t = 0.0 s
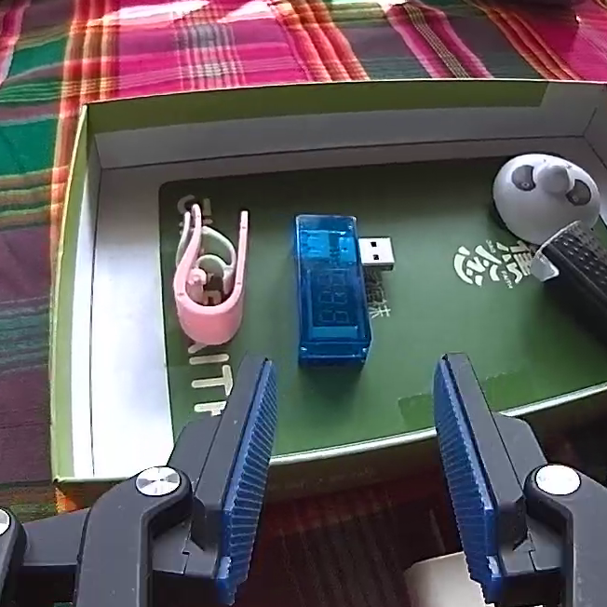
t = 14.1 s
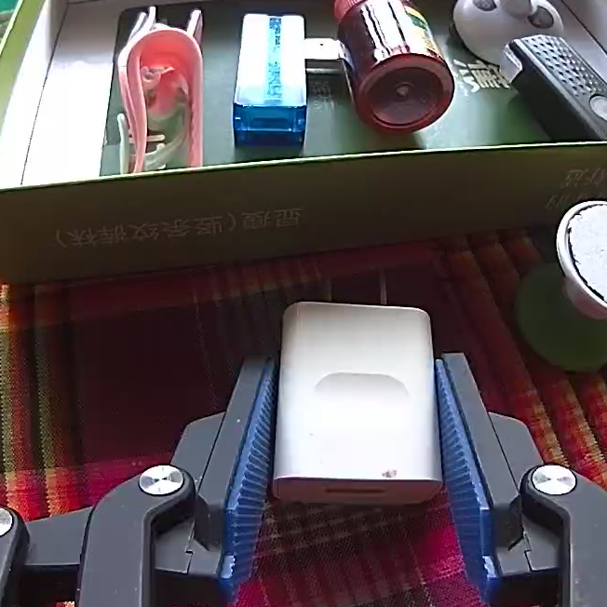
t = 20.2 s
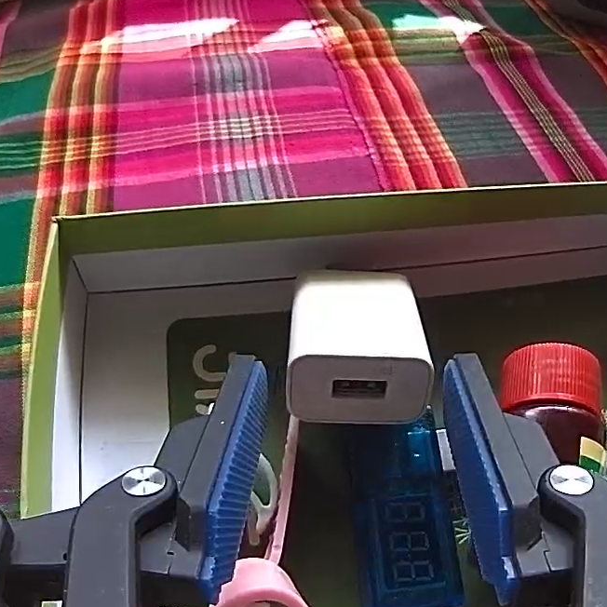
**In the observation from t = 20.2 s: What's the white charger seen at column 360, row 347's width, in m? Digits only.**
0.032

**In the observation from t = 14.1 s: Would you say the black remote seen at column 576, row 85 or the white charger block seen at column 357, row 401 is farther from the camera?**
black remote

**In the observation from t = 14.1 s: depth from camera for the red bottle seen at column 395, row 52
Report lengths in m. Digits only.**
0.161

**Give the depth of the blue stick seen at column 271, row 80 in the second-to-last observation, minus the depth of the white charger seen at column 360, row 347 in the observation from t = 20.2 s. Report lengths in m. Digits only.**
0.043

